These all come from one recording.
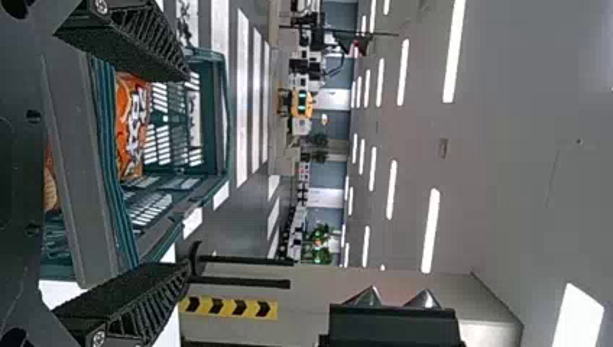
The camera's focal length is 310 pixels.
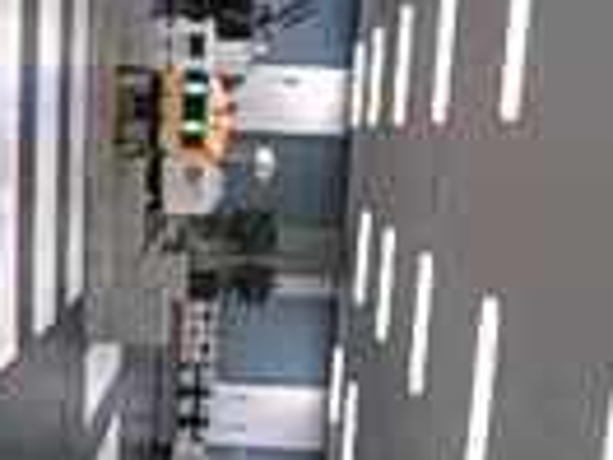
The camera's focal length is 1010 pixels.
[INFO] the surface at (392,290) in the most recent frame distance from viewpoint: 9.91 metres
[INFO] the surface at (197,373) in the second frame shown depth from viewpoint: 11.59 metres
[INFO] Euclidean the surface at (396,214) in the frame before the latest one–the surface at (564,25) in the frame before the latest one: 4.37 metres
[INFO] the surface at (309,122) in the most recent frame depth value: 11.36 metres
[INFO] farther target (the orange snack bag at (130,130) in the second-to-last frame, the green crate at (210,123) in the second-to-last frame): the green crate
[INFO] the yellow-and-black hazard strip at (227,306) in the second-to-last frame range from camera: 2.46 metres
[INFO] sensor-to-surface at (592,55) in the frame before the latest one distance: 1.90 metres
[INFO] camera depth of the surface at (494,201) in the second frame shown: 6.86 metres
